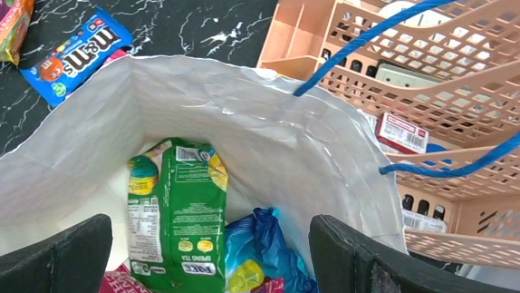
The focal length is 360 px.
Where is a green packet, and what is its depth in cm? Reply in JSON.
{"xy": [178, 180], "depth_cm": 39.0}
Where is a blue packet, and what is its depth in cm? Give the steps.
Location: (73, 62)
Edge pixels: (36, 90), (117, 22)
Span in pixels = sqrt((117 - 36)^2 + (90 - 22)^2) = 106 px
Physical span: about 13.2 cm
Depth = focal length * physical span / span in pixels = 360 * 13.2 / 106 = 44.8 cm
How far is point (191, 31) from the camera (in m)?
0.480
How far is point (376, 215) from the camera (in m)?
0.226
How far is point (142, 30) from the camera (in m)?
0.472
